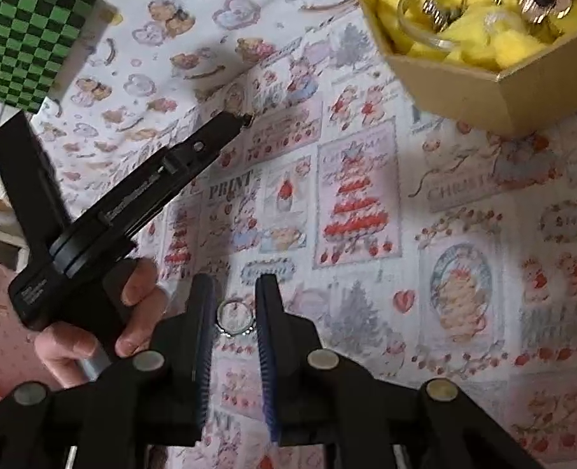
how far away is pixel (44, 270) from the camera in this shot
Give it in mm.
170 mm
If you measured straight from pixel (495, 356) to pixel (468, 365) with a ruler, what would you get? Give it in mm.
11 mm
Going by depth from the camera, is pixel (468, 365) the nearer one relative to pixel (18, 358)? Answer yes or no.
yes
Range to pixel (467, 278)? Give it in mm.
142 mm
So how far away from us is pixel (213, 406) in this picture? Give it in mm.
236 mm
